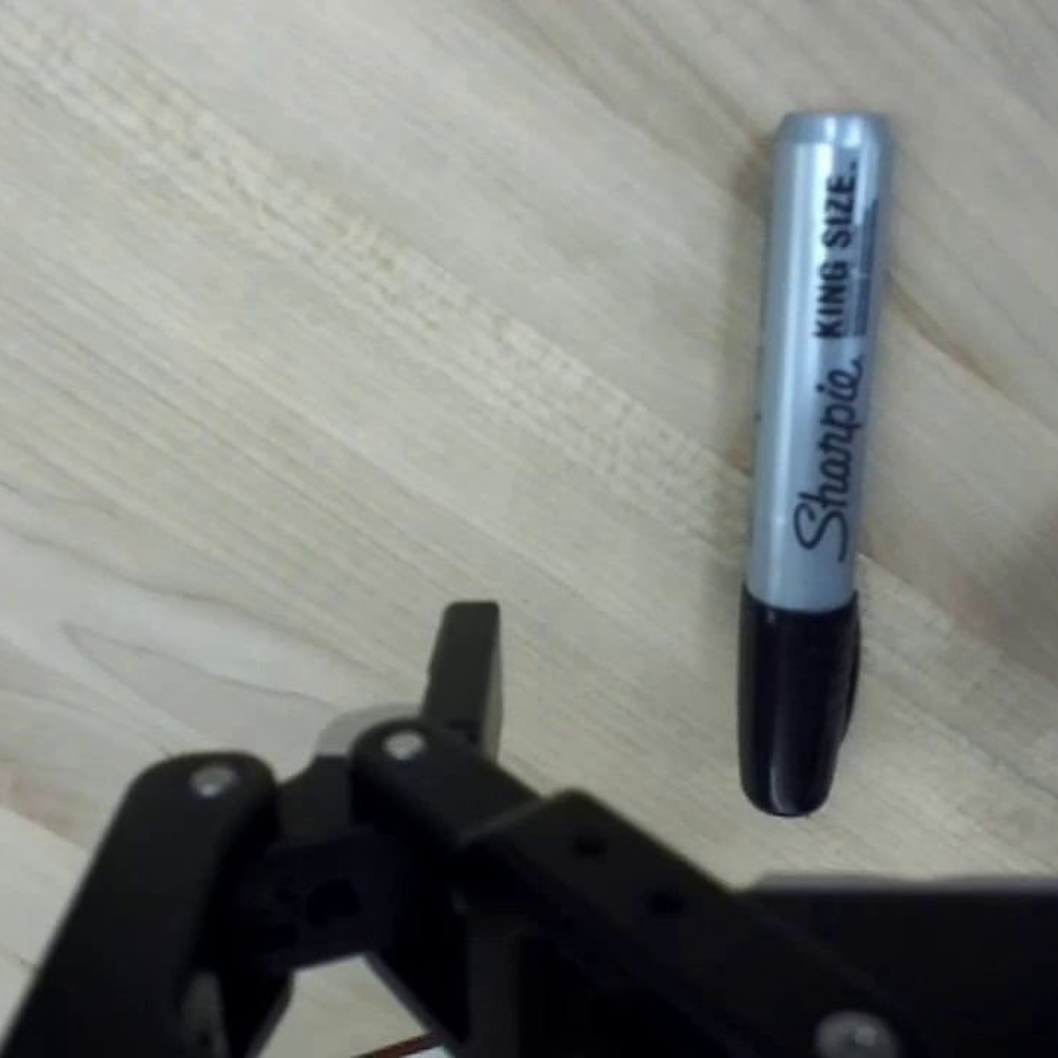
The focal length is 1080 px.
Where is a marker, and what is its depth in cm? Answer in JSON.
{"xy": [836, 141], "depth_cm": 17.8}
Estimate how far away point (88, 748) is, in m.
0.250
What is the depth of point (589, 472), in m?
0.220
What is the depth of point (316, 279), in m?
0.207
